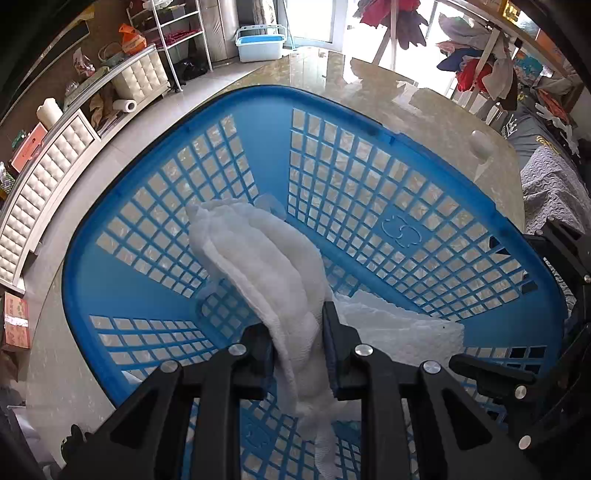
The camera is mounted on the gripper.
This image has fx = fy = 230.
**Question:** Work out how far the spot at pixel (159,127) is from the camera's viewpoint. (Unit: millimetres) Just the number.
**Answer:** 925

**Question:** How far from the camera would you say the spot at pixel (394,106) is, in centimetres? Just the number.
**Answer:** 31.4

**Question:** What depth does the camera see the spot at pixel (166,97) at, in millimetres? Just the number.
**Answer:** 1044

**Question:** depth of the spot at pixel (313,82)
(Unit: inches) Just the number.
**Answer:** 13.0

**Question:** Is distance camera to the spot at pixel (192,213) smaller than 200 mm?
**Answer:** Yes.

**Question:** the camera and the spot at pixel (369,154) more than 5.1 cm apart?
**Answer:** Yes.

